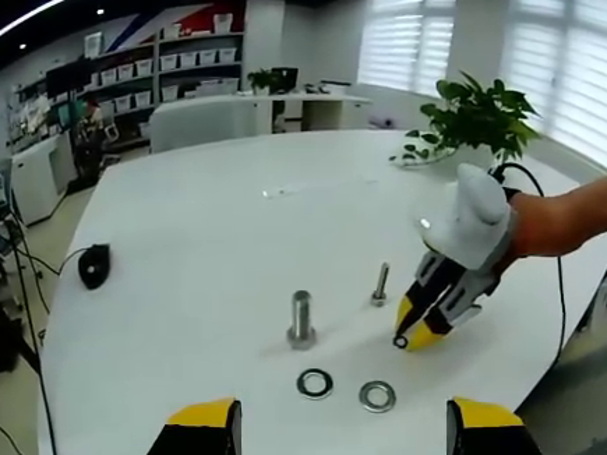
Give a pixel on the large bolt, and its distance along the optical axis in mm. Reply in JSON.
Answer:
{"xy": [300, 318], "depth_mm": 285}

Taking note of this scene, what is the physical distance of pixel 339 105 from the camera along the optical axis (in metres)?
3.083

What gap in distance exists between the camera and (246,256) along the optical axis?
1.485ft

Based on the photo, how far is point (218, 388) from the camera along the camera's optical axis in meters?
0.255

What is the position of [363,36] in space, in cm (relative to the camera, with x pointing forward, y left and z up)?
(365.3, -77.3, 285.4)

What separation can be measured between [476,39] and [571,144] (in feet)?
4.521

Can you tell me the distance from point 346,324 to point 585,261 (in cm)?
65.5

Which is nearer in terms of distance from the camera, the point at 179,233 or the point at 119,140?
the point at 179,233

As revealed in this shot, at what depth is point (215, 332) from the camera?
12.56 inches

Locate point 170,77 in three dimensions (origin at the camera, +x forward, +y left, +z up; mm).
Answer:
(3766, 2032, 2332)

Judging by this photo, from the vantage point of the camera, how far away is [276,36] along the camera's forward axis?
4068mm

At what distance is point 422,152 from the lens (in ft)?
2.779

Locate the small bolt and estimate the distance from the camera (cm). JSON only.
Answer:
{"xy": [380, 285], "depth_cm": 35.2}

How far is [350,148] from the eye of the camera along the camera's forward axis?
3.432 feet

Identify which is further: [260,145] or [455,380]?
[260,145]

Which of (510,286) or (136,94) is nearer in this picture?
(510,286)

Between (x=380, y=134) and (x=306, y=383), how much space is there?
1.284m

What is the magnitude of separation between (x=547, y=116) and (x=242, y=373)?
2743 millimetres

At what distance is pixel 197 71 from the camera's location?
390.6cm
